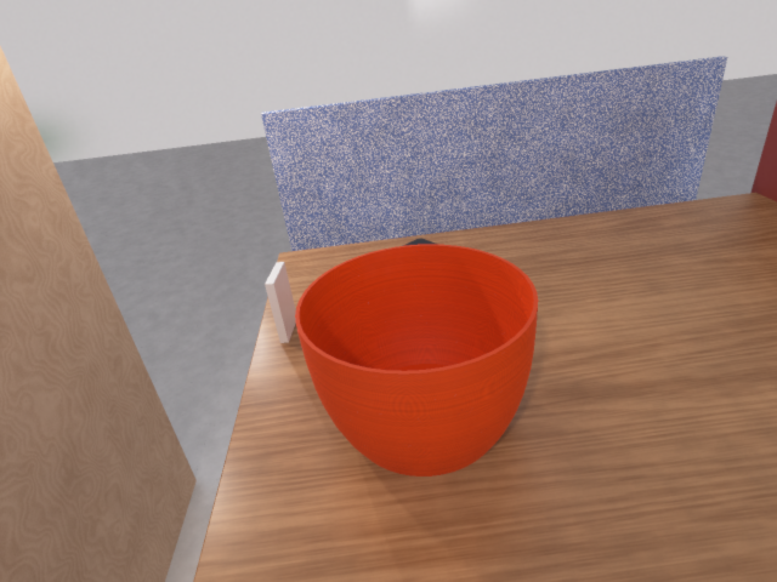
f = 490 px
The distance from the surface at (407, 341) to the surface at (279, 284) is 19.6cm.
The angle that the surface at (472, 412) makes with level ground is 85 deg.
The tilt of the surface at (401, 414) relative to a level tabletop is 87 deg.
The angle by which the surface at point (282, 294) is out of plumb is 1 deg.
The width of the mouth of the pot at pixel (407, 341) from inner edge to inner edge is 22.2cm.
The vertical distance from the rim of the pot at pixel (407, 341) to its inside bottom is 15.1cm.
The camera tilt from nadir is 60 deg.
